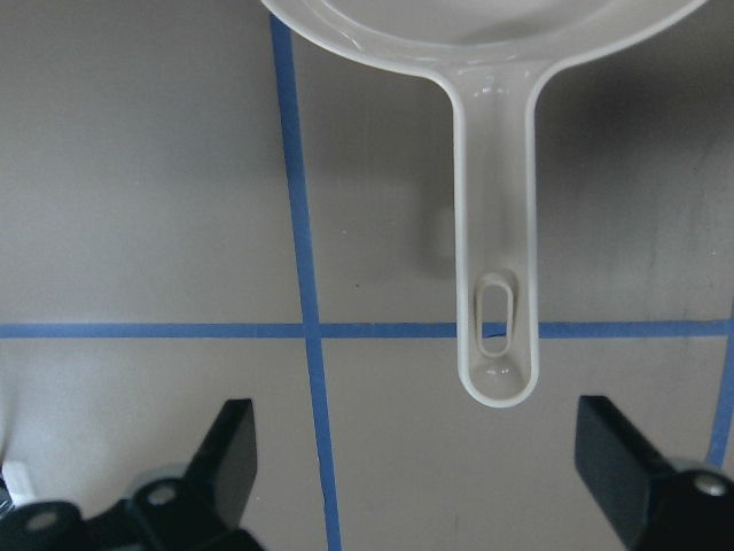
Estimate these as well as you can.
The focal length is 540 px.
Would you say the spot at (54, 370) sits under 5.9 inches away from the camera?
No.
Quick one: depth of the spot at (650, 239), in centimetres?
Around 28.5 centimetres.
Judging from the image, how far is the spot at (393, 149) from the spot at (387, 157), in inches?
~0.2 inches
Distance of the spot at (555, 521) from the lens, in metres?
It's 0.354 metres away.
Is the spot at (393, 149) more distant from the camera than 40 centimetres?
No.
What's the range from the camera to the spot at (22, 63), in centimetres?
That's 28.5 centimetres.
